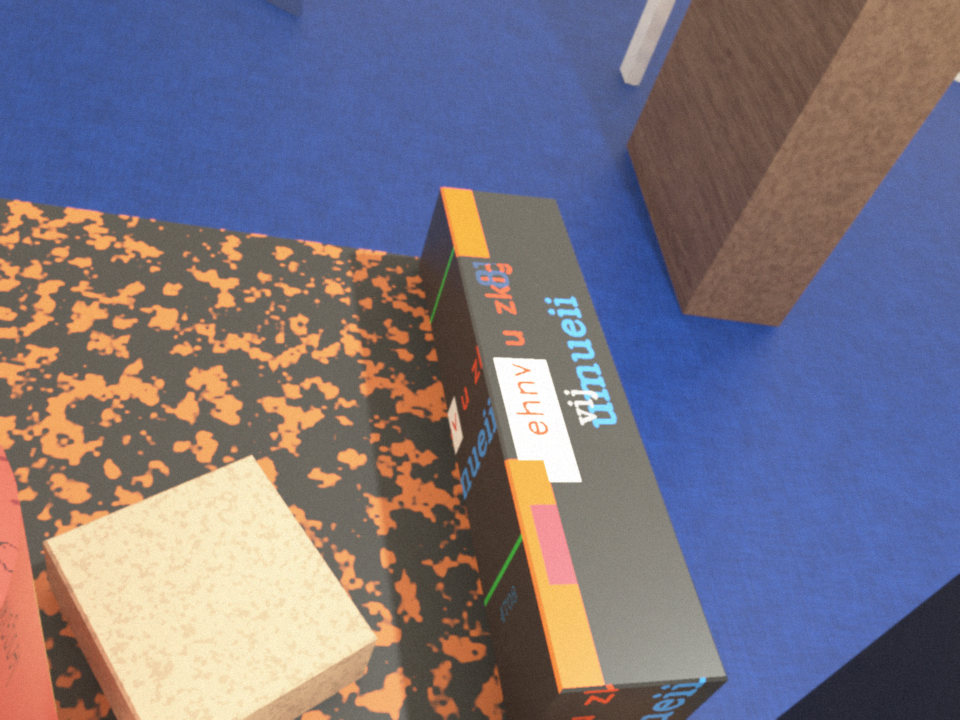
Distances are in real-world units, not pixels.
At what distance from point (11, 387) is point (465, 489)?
0.449 feet

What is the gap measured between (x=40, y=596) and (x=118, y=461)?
1.73 inches

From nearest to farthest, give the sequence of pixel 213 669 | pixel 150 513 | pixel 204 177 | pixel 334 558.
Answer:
pixel 213 669
pixel 150 513
pixel 334 558
pixel 204 177

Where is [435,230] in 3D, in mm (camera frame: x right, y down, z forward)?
(-16, -46, 327)

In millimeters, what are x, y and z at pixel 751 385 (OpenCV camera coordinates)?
(438, 41, 1469)

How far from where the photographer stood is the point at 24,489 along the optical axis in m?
0.246

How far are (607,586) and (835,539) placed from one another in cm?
118.1

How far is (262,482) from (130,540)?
0.116 ft

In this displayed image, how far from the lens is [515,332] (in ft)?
0.923

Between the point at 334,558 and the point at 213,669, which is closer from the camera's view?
the point at 213,669

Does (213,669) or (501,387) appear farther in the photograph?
(501,387)

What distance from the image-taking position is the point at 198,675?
0.201 m

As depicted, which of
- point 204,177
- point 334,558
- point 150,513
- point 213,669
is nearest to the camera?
point 213,669

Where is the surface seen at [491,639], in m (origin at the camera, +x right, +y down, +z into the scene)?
(0.003, 0.077, 0.252)

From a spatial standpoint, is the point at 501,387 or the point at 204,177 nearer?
the point at 501,387

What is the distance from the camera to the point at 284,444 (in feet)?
0.910

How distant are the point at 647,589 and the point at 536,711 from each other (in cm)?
4.1

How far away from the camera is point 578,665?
21.1 cm

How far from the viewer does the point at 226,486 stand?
0.772ft

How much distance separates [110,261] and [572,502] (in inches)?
7.05

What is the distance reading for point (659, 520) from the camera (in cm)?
24.6

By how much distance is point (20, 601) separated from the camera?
0.126 metres

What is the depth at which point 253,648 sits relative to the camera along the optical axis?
20.9 cm
